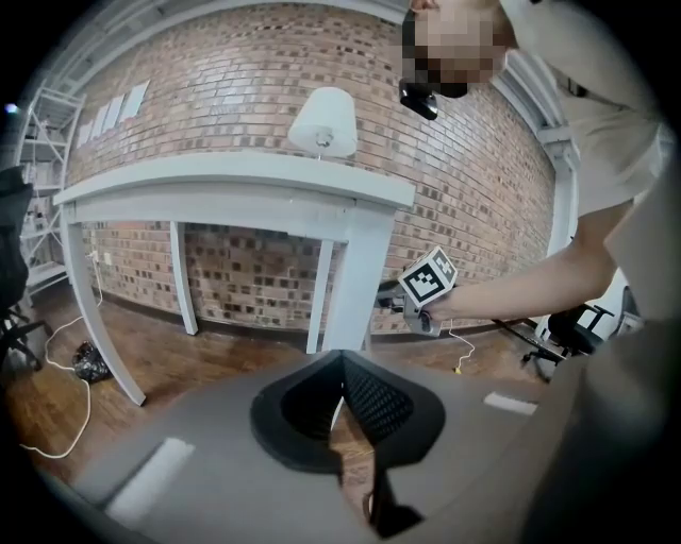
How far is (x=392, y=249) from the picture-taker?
839 millimetres

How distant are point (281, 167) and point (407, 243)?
0.839 m

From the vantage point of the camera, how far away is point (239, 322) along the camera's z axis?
0.818 meters

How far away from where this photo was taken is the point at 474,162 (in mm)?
755

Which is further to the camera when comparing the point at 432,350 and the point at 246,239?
the point at 432,350

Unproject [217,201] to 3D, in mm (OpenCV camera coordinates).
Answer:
(-138, -80, 148)

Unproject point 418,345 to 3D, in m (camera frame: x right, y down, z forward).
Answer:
(0.576, 0.539, 1.036)

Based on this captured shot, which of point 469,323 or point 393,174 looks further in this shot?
point 469,323

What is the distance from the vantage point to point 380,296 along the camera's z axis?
1.073ft

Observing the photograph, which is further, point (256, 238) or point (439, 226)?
point (439, 226)

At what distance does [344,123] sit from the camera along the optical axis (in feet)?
1.184

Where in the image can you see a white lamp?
(322, 121)

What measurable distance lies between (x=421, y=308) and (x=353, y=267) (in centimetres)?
17.9

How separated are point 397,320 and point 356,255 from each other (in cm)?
94.1

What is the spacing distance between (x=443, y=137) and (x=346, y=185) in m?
1.086

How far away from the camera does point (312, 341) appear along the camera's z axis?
0.817m

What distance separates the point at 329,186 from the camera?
0.138m

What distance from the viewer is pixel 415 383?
58 millimetres
